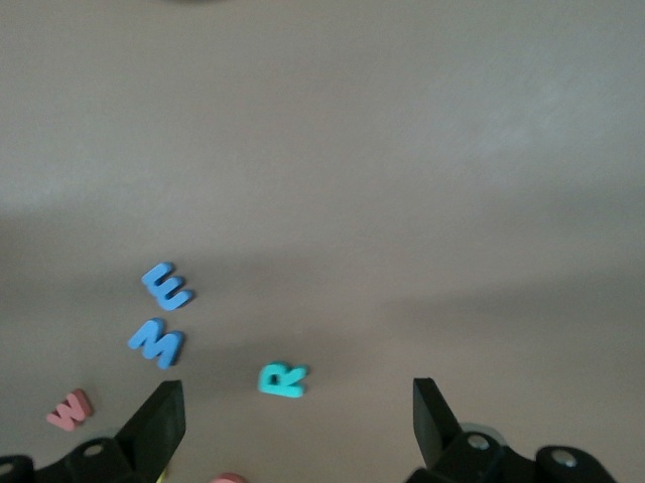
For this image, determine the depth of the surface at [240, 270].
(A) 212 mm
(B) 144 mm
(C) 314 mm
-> C
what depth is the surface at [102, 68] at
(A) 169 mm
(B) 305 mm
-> B
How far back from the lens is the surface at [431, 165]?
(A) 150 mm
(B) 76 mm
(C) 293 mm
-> C
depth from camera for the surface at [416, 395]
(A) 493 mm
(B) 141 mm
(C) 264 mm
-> B
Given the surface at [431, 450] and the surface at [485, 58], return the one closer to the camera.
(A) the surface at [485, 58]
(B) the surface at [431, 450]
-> B
